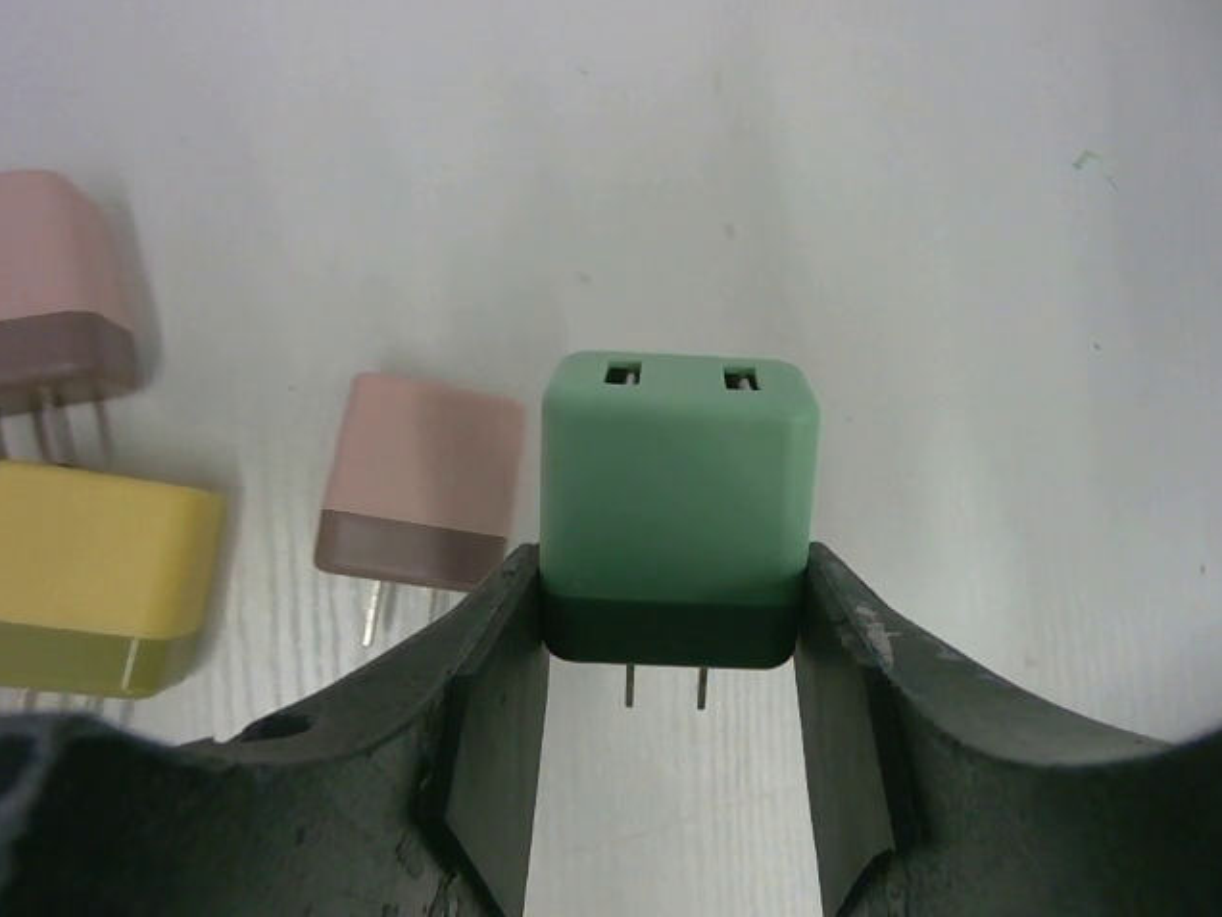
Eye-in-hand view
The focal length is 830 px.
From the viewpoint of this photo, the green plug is 11 centimetres away.
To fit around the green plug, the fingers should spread 4 centimetres.
